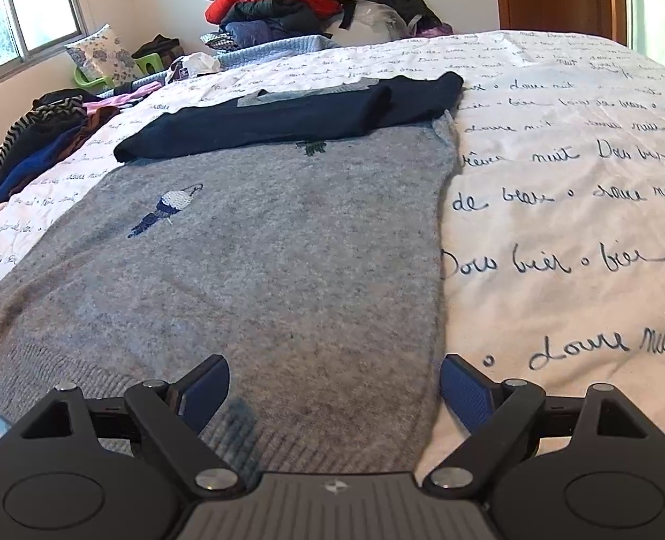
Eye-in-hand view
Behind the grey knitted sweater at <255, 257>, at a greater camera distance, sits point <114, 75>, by 70.4 inches.
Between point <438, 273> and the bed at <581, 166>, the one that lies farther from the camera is the bed at <581, 166>.
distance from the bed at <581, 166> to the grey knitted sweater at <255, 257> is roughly 10.1 inches
